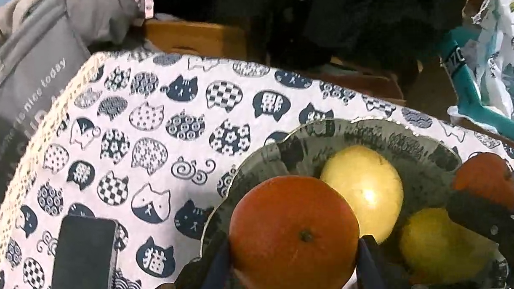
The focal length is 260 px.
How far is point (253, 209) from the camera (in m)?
0.11
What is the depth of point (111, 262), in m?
0.18
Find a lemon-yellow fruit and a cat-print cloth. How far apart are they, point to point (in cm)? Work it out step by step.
Lemon-yellow fruit: at (357, 171), depth ~ 18.0 cm
Cat-print cloth: at (147, 151), depth ~ 23.4 cm
Gap across the image ~ 19.5 cm
Depth gap = 23.4 - 18.0 = 5.4 cm
Total distance = sqrt(gap across the image**2 + depth gap**2) = sqrt(19.5**2 + 5.4**2) = 20.2 cm
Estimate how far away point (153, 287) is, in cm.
18.3
